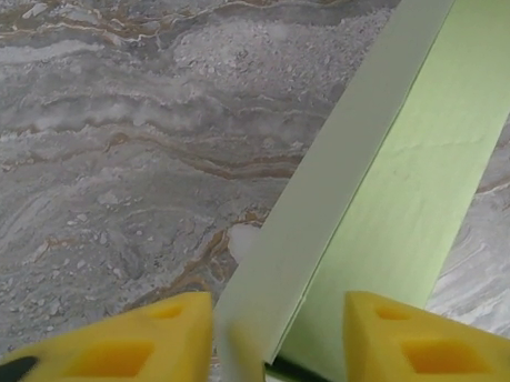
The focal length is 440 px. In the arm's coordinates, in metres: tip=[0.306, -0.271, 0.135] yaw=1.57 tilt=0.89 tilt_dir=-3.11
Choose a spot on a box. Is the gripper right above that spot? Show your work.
Box: pixel (432, 140)
Where the gripper would land: (287, 337)
Error right in the picture: about 0.044 m
Error up in the picture: about 0.048 m
Picture right, in the arm's axes = (cos(yaw), sin(yaw)) = (cos(1.57), sin(1.57)) = (0.001, 1.000)
Picture up, in the arm's axes = (-sin(yaw), cos(yaw)) = (-1.000, 0.001)
Move = error right * picture right + error up * picture up = 0.044 * (0.001, 1.000) + 0.048 * (-1.000, 0.001) = (-0.048, 0.044) m
New position = tip + move = (0.306, -0.271) + (-0.048, 0.044) = (0.258, -0.227) m
Distance to move = sqrt((-0.048)^2 + 0.044^2) = 0.065 m
Lined up (within 0.02 m)? 0.065 >= 0.02, so no
